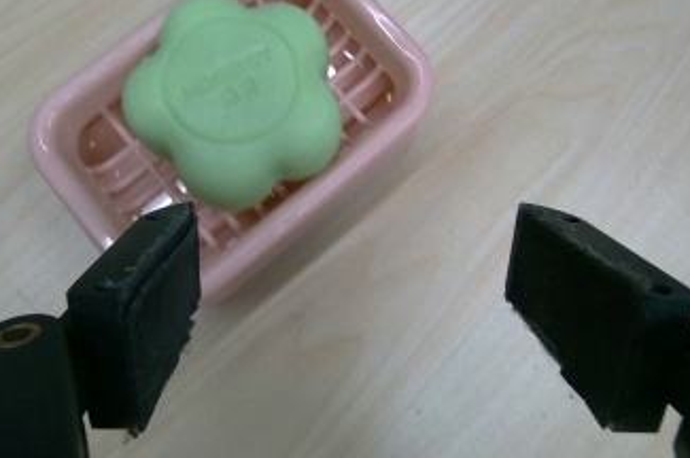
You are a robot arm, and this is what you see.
Is the green flower-shaped soap less than 100 millimeters wide from edge to edge?
A) Yes B) No
=> A
The spot occupied by the pink soap dish at (113, 181) is where the green flower-shaped soap at (230, 109) needs to end up; what move in the camera's left/right, up/down and forward/back directions gets it there?
A) right 46 millimeters / down 19 millimeters / forward 30 millimeters B) left 46 millimeters / down 19 millimeters / forward 30 millimeters
=> B
